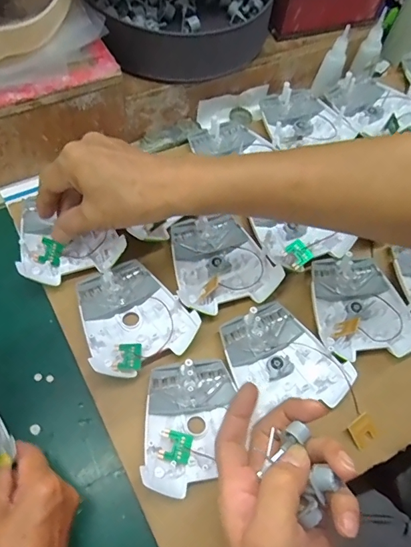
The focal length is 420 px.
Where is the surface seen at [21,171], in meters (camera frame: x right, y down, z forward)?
(-0.200, -0.108, 0.475)

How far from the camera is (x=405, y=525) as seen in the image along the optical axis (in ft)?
1.585

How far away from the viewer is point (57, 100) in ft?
1.437

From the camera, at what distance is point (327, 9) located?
55.2 cm

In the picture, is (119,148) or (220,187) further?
(119,148)

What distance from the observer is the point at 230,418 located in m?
0.298

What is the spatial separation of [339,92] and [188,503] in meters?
0.509

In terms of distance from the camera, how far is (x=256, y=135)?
1.728 ft

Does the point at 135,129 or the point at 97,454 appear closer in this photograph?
the point at 97,454

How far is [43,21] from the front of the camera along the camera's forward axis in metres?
0.424

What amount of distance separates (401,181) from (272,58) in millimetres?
321

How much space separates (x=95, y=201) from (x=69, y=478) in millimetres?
228

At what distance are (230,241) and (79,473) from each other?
0.263 metres

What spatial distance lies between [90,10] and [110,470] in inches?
17.51

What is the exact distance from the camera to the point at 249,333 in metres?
0.397

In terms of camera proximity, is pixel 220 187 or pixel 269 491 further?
pixel 220 187

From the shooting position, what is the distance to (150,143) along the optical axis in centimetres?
51.8

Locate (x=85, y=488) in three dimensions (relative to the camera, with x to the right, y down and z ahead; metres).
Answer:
(-0.100, 0.180, 0.328)

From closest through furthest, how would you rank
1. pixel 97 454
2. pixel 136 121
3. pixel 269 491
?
pixel 269 491, pixel 97 454, pixel 136 121

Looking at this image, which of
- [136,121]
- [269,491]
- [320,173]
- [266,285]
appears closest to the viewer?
[269,491]

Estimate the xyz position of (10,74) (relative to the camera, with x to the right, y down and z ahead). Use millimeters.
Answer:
(-184, -183, 425)

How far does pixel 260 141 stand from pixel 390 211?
0.853ft

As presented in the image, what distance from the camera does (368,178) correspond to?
0.952ft
